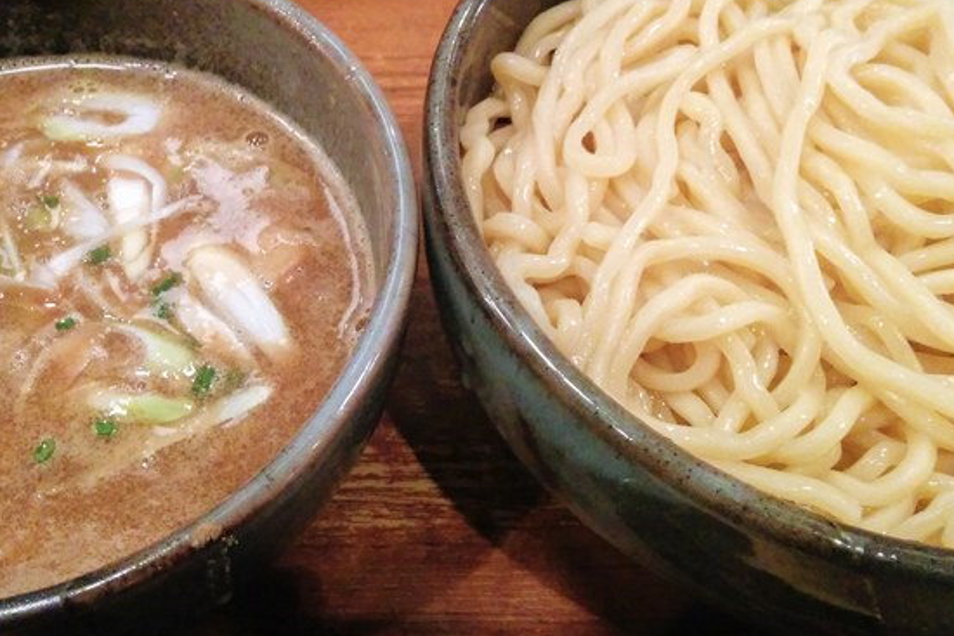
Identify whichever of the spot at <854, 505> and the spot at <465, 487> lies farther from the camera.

spot at <465, 487>

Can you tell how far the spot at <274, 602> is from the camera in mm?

316

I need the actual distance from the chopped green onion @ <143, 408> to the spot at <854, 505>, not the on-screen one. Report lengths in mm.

151

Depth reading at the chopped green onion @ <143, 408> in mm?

306

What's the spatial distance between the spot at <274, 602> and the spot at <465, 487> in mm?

54

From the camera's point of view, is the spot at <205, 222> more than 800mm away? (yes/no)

no

